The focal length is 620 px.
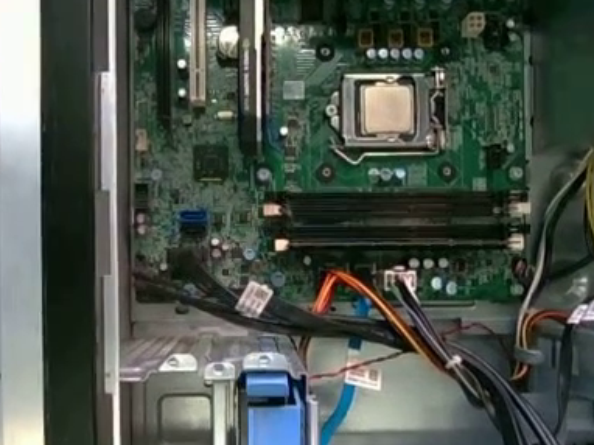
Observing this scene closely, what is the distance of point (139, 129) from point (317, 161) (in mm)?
111

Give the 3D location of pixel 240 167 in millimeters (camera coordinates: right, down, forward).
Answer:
(-35, -34, 382)

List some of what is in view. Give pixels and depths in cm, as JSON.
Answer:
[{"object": "disk", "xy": [274, 425], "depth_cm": 23.7}]

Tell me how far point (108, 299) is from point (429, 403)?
25.3 cm

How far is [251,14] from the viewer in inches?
12.56

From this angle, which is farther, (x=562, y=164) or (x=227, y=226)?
(x=562, y=164)

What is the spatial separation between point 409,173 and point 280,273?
0.101 meters

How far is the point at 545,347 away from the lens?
354 mm

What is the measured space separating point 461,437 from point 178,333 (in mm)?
196

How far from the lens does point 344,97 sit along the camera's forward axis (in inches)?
15.21

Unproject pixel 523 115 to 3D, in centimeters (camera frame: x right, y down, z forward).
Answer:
(14.0, -6.6, 40.1)

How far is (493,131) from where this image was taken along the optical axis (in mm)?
397

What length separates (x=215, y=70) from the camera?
0.382 m

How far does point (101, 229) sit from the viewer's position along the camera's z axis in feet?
0.737

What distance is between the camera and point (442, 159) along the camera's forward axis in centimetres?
39.3

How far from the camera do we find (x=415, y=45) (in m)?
0.395

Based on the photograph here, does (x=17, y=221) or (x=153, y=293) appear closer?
(x=153, y=293)

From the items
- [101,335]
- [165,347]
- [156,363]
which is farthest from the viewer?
[165,347]
